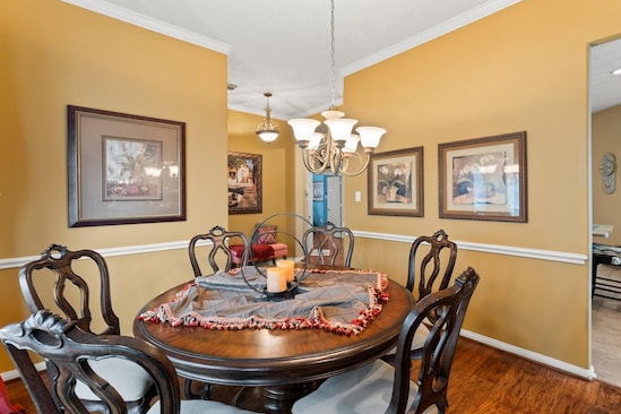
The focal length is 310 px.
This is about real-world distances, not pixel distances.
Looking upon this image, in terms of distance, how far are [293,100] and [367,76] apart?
1.66 meters

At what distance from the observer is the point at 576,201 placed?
2.08 meters

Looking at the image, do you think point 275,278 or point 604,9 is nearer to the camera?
point 275,278

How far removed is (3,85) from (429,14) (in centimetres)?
330

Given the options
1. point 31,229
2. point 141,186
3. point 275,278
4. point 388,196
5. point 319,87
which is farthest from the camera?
point 319,87

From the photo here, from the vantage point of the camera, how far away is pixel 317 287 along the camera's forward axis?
168cm

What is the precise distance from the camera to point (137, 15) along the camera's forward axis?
270 centimetres

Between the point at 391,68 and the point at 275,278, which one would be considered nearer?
the point at 275,278

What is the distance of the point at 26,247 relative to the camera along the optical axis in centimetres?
234

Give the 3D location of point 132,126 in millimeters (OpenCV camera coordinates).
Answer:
(-1527, -706, 2738)

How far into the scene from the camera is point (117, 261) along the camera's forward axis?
270cm

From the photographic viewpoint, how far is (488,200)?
8.32 ft

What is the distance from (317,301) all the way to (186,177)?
7.00 feet

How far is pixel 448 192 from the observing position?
2799 millimetres

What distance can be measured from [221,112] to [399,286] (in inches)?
99.4

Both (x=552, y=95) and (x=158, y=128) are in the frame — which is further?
(x=158, y=128)

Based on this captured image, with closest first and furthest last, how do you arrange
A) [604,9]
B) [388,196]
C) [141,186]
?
[604,9] → [141,186] → [388,196]

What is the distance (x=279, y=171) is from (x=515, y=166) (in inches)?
168

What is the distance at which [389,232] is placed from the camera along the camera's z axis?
3.37 meters

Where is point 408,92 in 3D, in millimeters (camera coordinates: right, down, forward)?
(1025, -1193, 3114)

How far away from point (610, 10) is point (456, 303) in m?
2.33

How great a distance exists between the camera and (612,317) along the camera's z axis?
122 inches

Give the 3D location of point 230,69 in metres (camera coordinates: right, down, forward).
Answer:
(-0.98, -1.70, 3.81)
